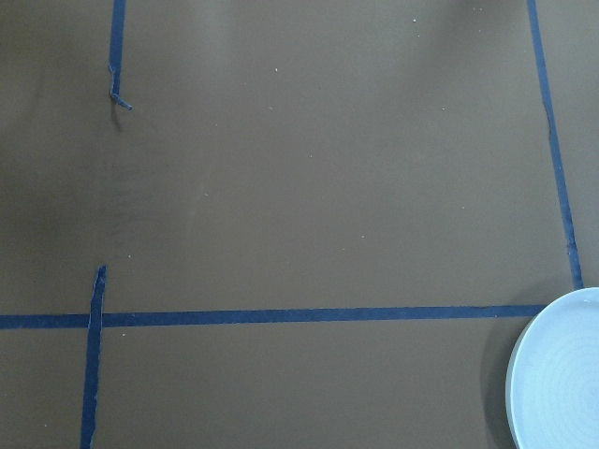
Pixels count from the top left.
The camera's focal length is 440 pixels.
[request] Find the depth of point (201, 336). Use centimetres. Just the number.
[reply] 32.5
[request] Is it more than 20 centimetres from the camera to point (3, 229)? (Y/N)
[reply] Y.
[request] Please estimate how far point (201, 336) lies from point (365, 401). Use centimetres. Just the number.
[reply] 13.5
